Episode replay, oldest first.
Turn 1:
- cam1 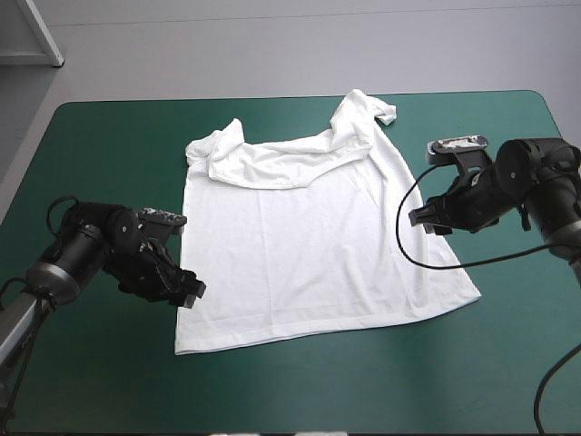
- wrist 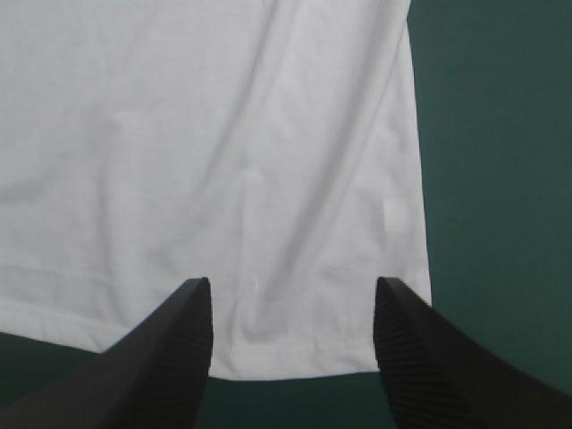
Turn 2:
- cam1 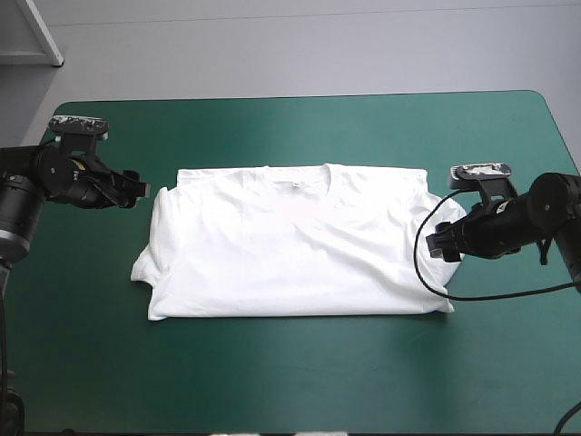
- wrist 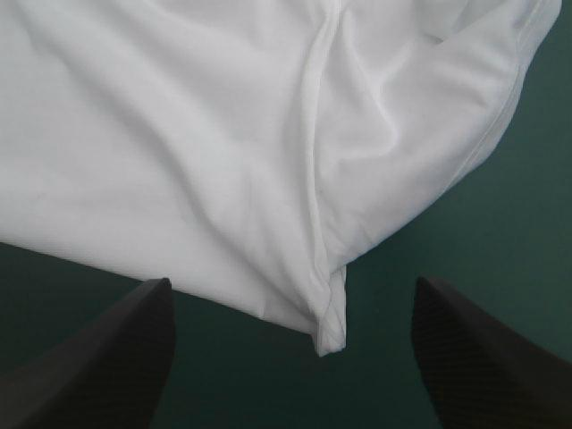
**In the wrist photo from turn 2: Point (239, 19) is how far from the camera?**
266mm, roughly.

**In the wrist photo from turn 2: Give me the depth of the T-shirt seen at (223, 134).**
Approximately 272mm.

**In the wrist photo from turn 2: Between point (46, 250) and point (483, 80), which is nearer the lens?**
Point (483, 80), by the look of it.

